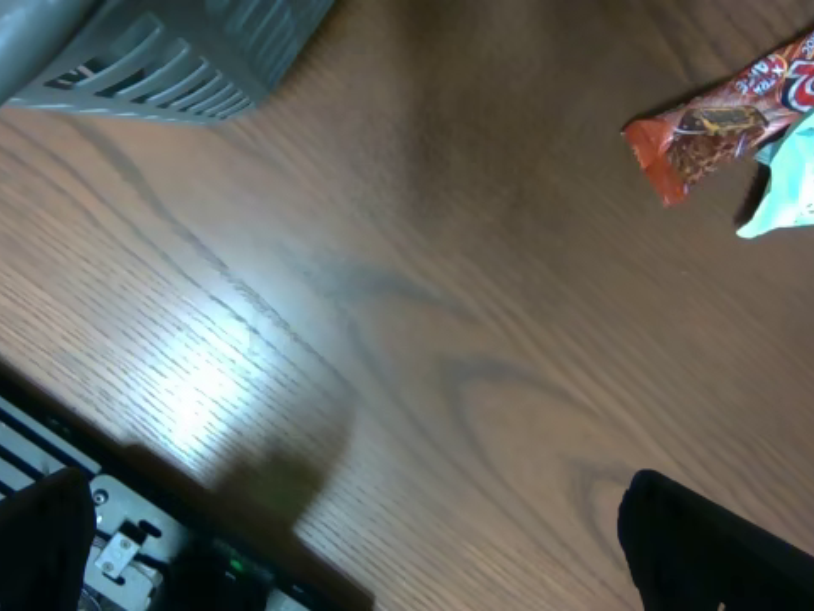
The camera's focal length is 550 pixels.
**From the jaws, how far left or right is the grey basket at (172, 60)?**
Left: 4.7 centimetres

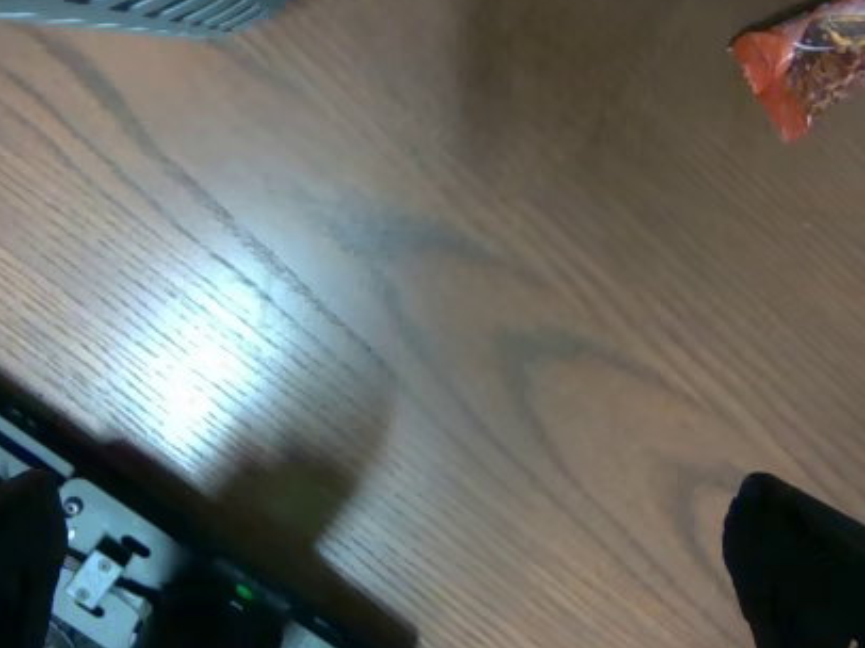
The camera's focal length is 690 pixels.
**From the jaws, how far left or right is the red-brown wrapper?**
Right: 19.9 centimetres

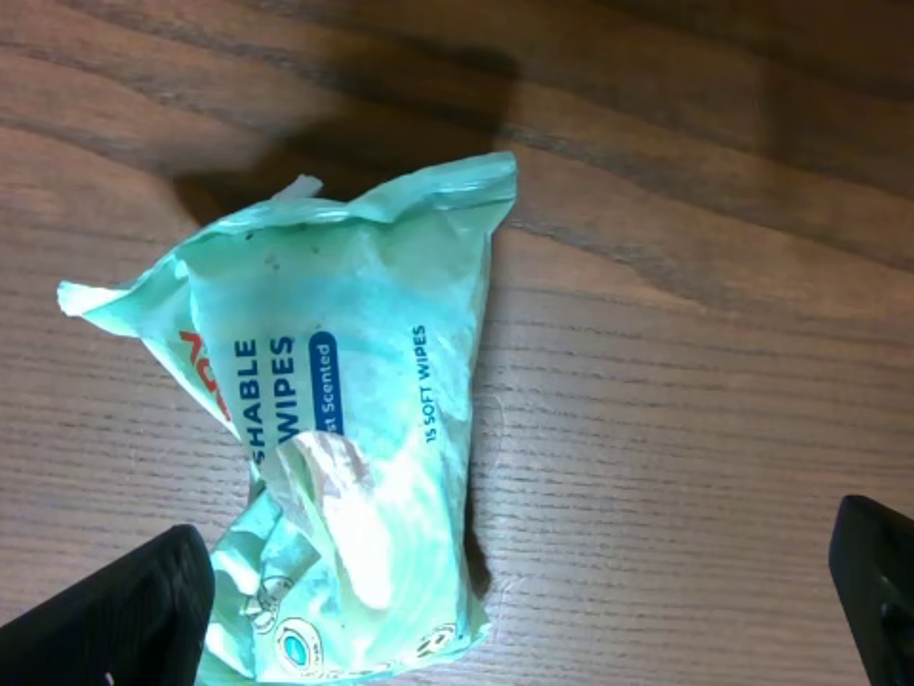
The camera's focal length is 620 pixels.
**From the jaws, how far left or right is the packet?**
Left: 3.4 centimetres

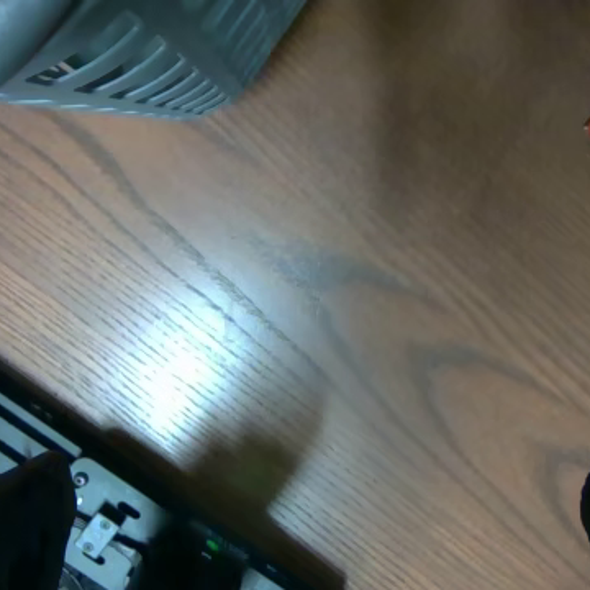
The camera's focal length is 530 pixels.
**From the jaws, how far left or right is the grey basket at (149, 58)?**
Left: 4.7 centimetres

